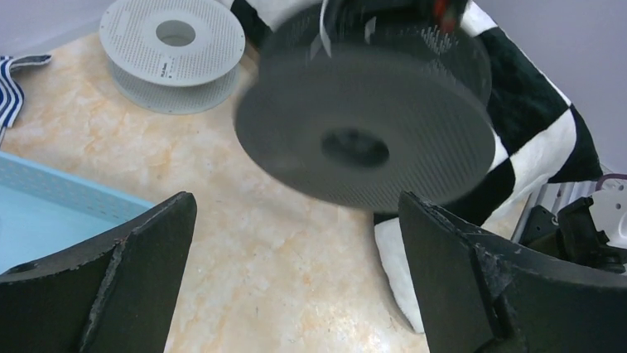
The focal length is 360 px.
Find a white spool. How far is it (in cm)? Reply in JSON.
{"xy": [172, 34], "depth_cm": 53.3}
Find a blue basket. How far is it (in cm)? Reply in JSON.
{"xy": [45, 210], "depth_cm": 40.9}
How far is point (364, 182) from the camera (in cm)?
30.5
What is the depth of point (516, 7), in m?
0.65
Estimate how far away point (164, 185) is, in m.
0.47
